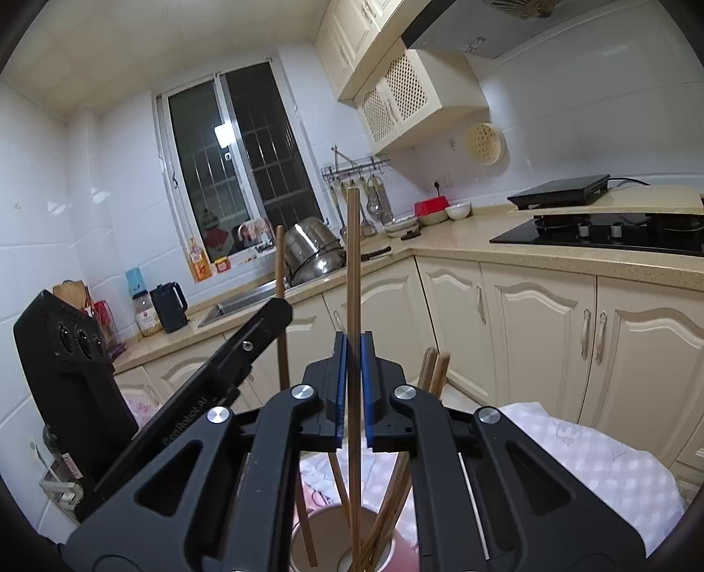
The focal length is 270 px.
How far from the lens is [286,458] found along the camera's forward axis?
0.05m

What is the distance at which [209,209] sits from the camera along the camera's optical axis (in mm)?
1487

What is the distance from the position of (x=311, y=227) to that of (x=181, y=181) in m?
0.94

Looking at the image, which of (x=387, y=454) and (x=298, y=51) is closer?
(x=387, y=454)

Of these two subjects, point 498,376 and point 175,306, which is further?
point 175,306

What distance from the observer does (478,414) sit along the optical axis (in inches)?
2.61

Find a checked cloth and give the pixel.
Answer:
(616, 462)

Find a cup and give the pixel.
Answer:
(339, 535)

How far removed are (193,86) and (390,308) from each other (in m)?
1.93

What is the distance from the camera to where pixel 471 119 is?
3.831ft

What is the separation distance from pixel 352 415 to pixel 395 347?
1137 millimetres

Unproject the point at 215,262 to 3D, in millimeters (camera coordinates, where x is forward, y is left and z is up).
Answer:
(1489, 835, 54)

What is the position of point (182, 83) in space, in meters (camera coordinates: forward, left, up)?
(1.261, 1.194, 1.305)

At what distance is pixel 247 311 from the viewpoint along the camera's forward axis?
3.311 feet

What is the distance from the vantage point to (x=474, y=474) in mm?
55

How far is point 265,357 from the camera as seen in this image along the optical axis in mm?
1008

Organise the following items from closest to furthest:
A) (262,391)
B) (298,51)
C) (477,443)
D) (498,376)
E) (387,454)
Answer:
1. (477,443)
2. (387,454)
3. (498,376)
4. (262,391)
5. (298,51)

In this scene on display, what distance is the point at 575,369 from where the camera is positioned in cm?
51.1

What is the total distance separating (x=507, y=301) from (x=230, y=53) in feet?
7.22
